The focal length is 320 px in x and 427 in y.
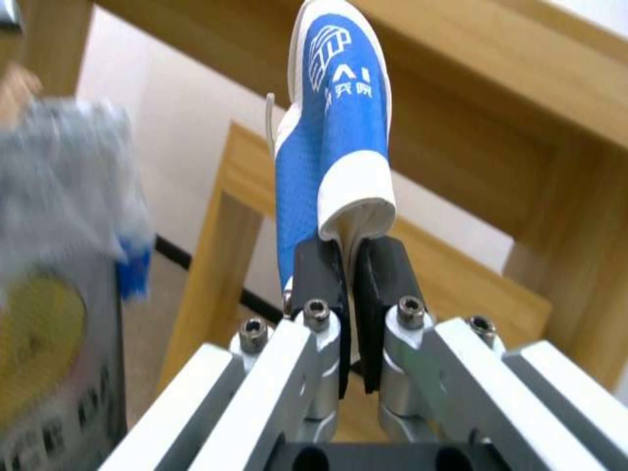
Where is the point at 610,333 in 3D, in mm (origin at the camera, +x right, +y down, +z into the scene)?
(481, 122, 514)

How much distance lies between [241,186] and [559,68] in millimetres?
485

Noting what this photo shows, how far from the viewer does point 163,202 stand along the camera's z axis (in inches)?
48.56

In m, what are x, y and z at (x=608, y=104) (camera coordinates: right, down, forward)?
(0.406, -0.134, 0.435)

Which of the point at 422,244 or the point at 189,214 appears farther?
the point at 189,214

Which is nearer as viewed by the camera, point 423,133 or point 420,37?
point 420,37

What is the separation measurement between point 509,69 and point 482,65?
0.125ft

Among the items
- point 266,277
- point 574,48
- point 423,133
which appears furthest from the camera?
point 266,277

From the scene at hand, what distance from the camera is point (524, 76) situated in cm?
44.7

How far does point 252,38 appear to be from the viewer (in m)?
0.866

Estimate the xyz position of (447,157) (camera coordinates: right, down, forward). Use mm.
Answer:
(346, -150, 829)

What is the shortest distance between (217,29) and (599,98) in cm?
84.8

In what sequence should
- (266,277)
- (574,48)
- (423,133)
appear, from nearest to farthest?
(574,48), (423,133), (266,277)

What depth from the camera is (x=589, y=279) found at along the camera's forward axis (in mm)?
584

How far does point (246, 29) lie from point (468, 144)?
0.634m

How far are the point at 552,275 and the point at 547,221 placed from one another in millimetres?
122

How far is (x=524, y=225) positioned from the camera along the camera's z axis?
2.718 ft

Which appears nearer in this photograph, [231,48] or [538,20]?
[538,20]

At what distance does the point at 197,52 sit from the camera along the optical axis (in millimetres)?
891

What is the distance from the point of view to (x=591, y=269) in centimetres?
58.9

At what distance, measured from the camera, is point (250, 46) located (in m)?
0.870

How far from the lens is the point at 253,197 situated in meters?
0.524

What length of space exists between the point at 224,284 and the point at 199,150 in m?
0.629
